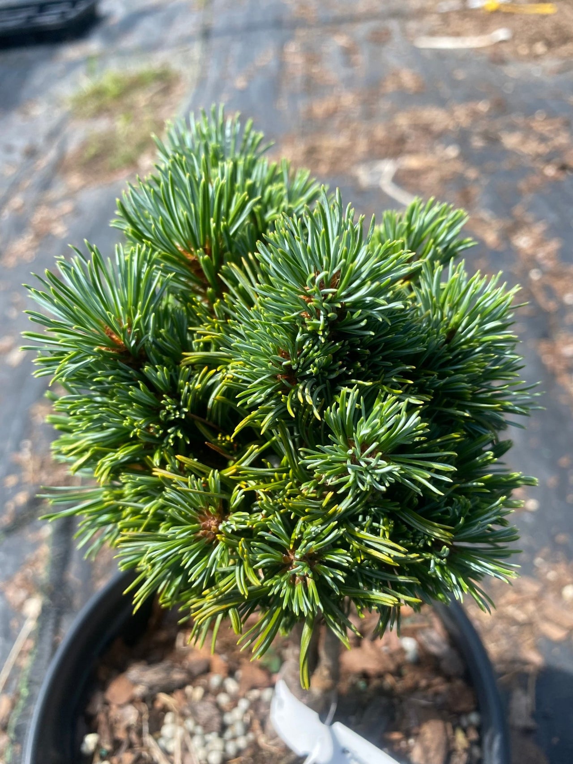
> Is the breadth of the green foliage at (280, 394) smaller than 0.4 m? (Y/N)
Y
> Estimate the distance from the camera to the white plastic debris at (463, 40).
0.848 m
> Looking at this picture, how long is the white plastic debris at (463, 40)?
0.117 m
